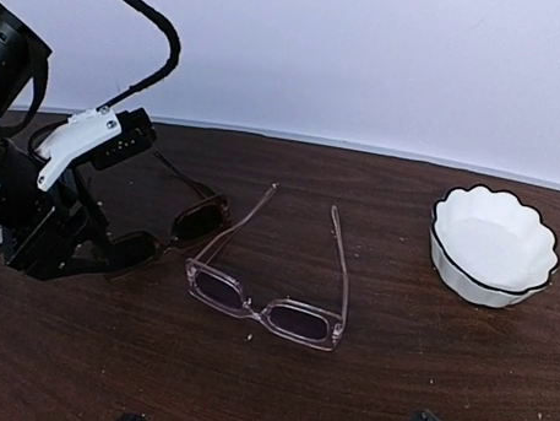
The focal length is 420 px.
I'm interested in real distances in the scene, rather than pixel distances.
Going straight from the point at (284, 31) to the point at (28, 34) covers 334 millimetres.
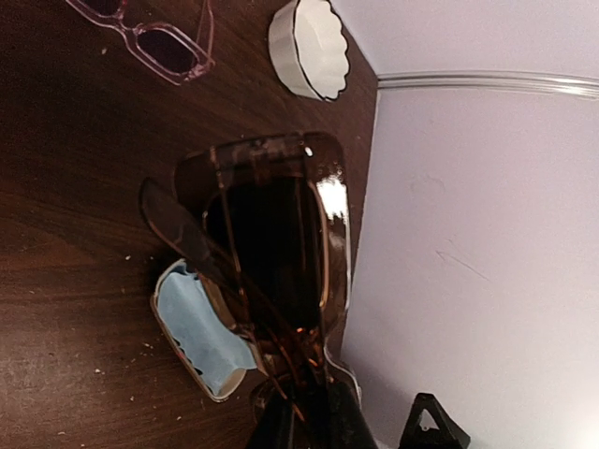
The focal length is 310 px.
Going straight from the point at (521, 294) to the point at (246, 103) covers 563 millimetres.
